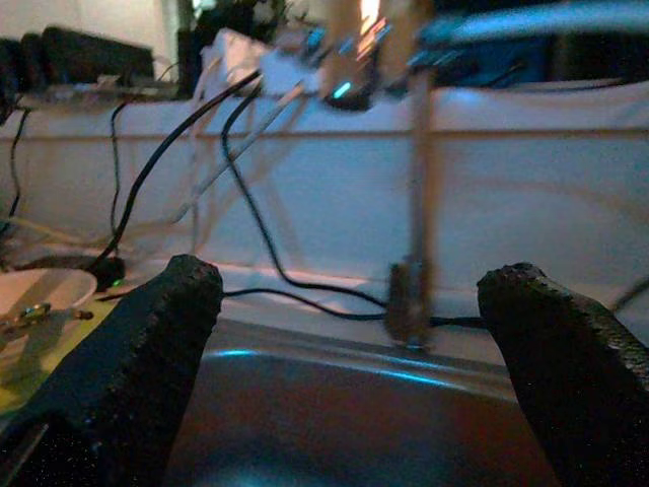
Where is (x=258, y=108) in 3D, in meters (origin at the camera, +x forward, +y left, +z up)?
(0.405, 0.068, 0.129)

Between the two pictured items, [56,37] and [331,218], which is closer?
[331,218]

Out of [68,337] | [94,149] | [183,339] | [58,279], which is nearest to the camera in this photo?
[183,339]

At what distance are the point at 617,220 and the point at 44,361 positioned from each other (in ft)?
1.672

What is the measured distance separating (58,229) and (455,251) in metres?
0.551

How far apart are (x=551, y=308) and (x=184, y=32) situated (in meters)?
0.538

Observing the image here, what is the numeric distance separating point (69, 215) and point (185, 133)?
0.832 ft

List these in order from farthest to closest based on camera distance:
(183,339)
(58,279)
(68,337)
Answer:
(58,279), (68,337), (183,339)

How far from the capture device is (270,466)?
16.32 inches

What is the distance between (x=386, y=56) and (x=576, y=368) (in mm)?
126

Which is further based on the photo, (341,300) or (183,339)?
(341,300)

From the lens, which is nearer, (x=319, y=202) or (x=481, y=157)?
(x=481, y=157)

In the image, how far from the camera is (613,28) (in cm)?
14.1

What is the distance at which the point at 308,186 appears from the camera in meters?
0.425

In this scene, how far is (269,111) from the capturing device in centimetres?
39.8

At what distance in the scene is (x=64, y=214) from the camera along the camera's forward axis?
573mm

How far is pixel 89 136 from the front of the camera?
0.509 meters

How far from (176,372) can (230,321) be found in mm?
388

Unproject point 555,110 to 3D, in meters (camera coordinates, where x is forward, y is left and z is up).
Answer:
(0.323, -0.181, 0.102)

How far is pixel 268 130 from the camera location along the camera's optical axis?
1.361 ft

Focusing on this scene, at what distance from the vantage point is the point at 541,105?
0.324m

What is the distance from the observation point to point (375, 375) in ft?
1.204

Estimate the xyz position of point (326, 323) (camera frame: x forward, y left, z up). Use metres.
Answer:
(0.440, 0.001, -0.092)
